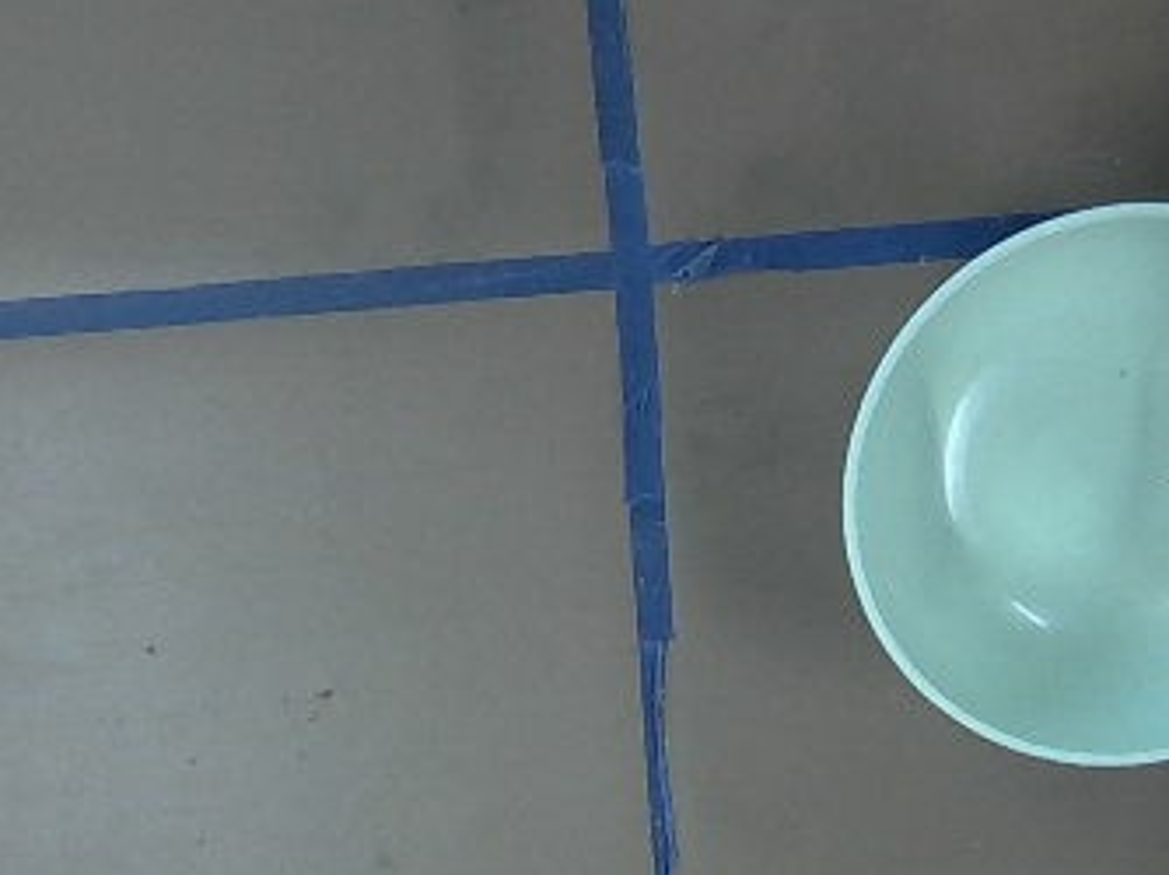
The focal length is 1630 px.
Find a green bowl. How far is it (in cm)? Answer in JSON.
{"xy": [1125, 484], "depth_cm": 44.0}
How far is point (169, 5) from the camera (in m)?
0.415
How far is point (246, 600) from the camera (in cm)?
45.2
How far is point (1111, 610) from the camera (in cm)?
44.2
